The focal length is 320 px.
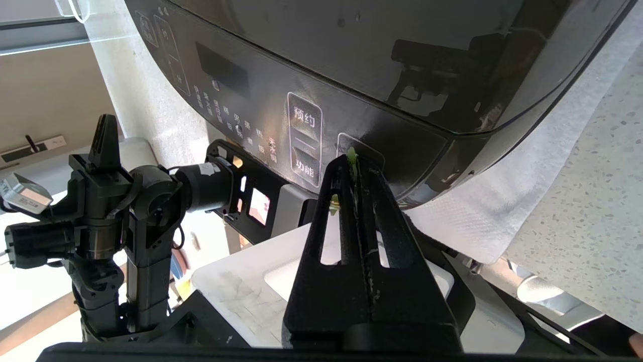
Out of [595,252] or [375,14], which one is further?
[595,252]

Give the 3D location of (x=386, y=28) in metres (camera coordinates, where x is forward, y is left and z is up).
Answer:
(0.090, -0.018, 0.043)

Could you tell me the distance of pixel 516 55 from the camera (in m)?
0.076

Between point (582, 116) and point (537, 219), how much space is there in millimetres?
99

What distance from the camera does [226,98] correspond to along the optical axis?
174mm

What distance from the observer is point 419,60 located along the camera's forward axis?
89mm

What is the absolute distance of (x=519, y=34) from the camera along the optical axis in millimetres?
73

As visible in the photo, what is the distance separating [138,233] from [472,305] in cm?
48.9

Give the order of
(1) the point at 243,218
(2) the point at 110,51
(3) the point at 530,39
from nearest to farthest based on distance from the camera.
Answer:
(3) the point at 530,39 → (1) the point at 243,218 → (2) the point at 110,51

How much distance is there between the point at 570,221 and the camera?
0.885 ft

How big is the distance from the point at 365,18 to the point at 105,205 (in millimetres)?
489

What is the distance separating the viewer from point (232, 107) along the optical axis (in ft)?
0.571

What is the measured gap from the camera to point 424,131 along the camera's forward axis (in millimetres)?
100

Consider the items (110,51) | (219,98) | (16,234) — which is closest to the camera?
(219,98)

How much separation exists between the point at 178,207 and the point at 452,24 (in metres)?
0.548

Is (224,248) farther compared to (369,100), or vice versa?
(224,248)

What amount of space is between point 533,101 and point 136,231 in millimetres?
558

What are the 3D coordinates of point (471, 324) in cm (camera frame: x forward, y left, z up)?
(35.0, -16.2, -15.5)

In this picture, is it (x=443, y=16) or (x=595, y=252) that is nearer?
(x=443, y=16)

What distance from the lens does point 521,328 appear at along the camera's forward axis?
32.9 cm

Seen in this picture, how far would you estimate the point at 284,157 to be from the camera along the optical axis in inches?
6.45

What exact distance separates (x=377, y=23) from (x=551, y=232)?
28.5 cm

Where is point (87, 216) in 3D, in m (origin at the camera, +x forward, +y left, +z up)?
(0.455, 0.334, -0.048)
